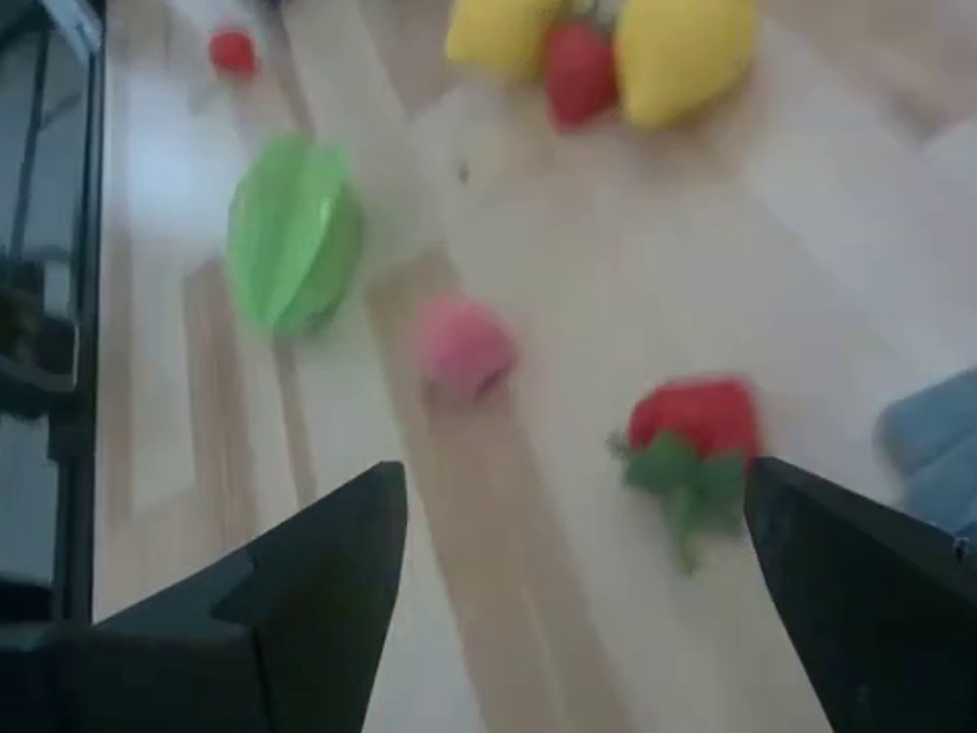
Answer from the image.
- If the camera wanted to lean toward the strawberry near 686,446, which way would it lean, right or left?
- right
- Pushing it away from the image centre, which direction does the strawberry near 686,446 go: left or right?
- right
